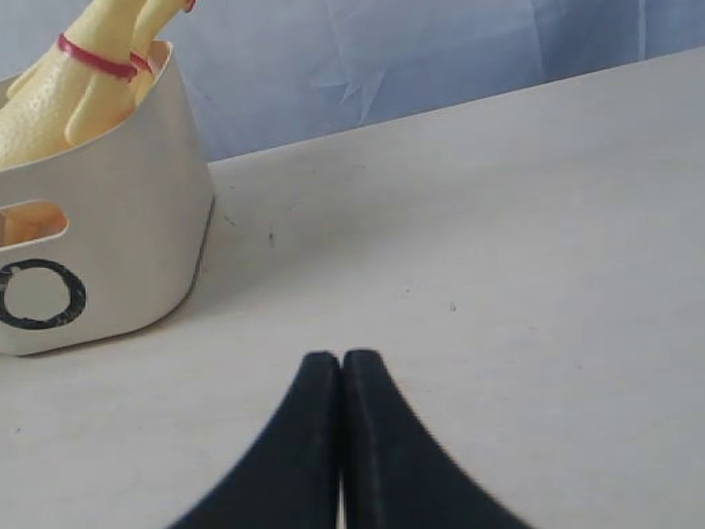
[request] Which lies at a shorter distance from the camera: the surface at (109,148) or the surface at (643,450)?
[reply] surface at (643,450)
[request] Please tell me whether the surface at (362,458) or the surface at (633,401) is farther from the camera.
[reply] surface at (633,401)
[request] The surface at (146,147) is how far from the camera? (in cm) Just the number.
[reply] 44
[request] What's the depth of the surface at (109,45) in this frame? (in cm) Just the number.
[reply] 40
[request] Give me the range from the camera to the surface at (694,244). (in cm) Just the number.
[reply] 43
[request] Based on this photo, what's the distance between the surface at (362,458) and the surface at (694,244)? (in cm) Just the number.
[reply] 40
